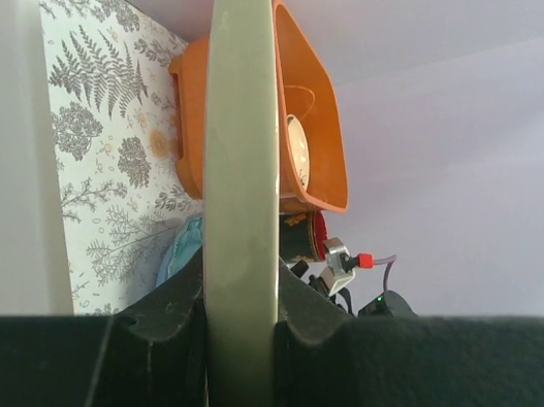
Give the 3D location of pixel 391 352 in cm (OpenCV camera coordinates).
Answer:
(0.9, 1.2, 3.3)

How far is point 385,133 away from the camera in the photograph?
3.116 ft

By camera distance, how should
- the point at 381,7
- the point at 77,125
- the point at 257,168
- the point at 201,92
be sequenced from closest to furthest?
the point at 257,168 → the point at 77,125 → the point at 201,92 → the point at 381,7

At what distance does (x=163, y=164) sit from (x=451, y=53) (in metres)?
0.671

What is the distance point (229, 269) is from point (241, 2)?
0.195 feet

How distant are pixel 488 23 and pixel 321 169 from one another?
15.45 inches

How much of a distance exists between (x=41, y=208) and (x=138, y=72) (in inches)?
15.46

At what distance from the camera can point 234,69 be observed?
0.085 m

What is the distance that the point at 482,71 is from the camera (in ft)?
2.896

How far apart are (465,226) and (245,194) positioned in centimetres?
91.7

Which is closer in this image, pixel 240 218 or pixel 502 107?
pixel 240 218

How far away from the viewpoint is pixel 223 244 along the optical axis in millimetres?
82

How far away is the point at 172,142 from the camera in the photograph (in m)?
0.545

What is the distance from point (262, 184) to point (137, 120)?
44.2 centimetres

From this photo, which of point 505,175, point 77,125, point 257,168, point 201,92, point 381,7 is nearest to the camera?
point 257,168

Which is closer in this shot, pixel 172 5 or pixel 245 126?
pixel 245 126

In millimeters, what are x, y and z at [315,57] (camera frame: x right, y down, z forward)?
(75, -255, 706)

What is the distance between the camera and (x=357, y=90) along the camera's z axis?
97.2 centimetres

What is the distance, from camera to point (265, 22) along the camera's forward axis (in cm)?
8.8

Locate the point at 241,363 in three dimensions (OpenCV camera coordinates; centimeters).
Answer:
(-0.6, 3.2, 8.1)

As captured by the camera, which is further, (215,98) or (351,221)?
(351,221)

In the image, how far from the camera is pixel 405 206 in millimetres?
936

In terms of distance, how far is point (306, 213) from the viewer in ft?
2.521
